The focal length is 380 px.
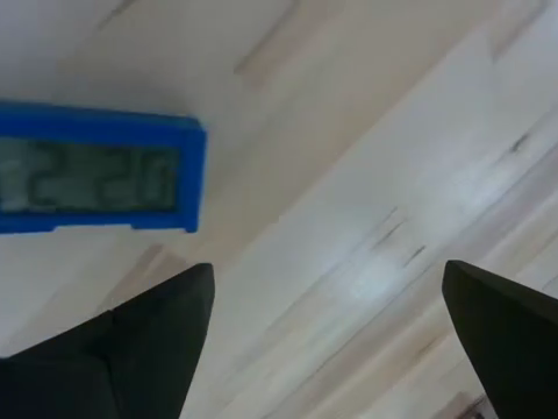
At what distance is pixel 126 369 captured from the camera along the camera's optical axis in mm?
63

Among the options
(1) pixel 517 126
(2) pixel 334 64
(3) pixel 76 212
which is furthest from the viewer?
(1) pixel 517 126

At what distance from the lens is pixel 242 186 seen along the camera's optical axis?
5.64 inches

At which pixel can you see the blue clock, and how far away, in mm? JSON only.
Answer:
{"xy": [72, 171], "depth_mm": 105}

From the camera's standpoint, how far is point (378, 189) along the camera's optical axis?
16.8 cm

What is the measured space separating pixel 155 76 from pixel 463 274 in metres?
0.104

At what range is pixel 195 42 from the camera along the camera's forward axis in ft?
0.376

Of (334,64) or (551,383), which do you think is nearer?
(551,383)

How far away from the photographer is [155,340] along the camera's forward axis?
72 mm

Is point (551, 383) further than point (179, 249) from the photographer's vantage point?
No

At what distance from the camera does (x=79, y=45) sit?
0.345 ft

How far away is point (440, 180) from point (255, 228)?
0.094m

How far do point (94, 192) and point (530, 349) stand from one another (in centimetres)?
11.4

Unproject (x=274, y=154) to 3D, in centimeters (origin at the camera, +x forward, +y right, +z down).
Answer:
(14.2, -0.1, -2.1)

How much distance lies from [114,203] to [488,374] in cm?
10.9

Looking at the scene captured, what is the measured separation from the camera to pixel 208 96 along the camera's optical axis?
12.3cm

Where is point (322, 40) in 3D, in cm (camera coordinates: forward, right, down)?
(12.7, 1.5, -5.7)

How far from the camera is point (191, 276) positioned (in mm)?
94
